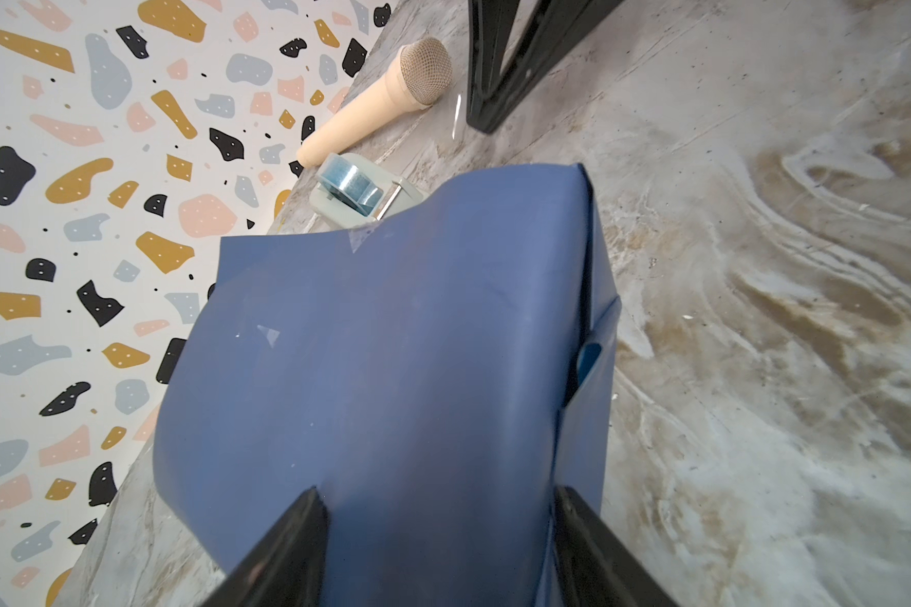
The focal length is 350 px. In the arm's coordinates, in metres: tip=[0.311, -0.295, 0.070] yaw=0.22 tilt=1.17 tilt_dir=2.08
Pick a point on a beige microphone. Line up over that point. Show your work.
Beige microphone: pixel (416, 79)
Going straight down, the gripper lands at: (439, 516)
Error right in the image ≈ -0.031 m
Error up in the image ≈ 0.327 m
Image right, in the arm's axes = (cos(yaw), sin(yaw)) = (cos(0.22), sin(0.22)) = (0.976, 0.218)
Image up, in the arm's axes = (-sin(yaw), cos(yaw)) = (-0.218, 0.976)
Move = error right × image right + error up × image up = -0.031 × (0.976, 0.218) + 0.327 × (-0.218, 0.976) = (-0.102, 0.312) m
Goal = tip + move = (0.311, -0.295) + (-0.102, 0.312) = (0.209, 0.017) m
Distance to move = √((-0.102)² + 0.312²) = 0.328 m
Lined up before the move (within 0.02 m)? 0.328 ≥ 0.02, so no
